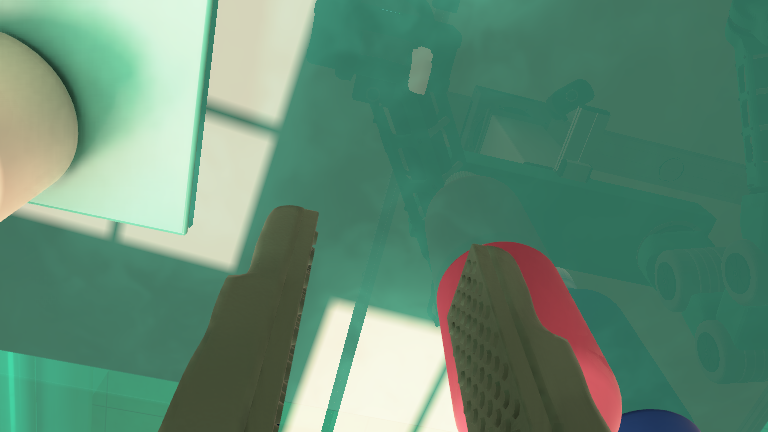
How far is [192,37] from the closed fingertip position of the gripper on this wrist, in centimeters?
13.0

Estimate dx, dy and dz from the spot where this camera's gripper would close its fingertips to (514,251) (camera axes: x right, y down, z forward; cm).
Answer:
(5.8, 0.9, 10.7)

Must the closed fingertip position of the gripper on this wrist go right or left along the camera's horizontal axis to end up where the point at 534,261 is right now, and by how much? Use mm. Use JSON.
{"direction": "right", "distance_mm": 65}

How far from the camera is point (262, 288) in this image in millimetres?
95

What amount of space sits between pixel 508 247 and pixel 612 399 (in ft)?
0.270

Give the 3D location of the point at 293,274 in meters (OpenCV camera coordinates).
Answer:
(-0.016, 0.011, 0.103)

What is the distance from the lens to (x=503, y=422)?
0.296ft

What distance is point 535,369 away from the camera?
0.305 ft

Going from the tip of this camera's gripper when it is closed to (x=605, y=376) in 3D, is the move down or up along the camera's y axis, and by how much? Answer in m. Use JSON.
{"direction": "down", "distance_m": 0.048}

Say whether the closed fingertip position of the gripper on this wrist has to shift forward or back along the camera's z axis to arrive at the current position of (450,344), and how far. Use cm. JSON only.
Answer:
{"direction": "forward", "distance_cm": 8.2}

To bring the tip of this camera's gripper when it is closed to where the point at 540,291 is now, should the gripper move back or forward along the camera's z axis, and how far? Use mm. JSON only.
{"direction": "forward", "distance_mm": 79}

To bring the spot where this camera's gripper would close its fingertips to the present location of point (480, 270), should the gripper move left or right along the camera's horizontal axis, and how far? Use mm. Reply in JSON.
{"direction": "right", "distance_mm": 20}

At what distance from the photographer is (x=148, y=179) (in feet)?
0.806

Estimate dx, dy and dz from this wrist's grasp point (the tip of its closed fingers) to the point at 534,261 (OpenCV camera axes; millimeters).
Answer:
(65, 13, 102)

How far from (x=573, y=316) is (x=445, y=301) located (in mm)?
57

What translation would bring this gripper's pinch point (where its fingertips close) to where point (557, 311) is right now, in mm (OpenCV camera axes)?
(65, 29, 68)

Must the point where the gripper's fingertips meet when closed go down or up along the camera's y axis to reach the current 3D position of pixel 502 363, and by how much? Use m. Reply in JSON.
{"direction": "down", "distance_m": 0.018}

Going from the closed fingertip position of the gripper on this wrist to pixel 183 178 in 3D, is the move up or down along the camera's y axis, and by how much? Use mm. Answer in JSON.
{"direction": "up", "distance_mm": 23}

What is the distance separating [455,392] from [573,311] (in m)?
0.057

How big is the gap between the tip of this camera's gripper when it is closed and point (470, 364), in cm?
4.3
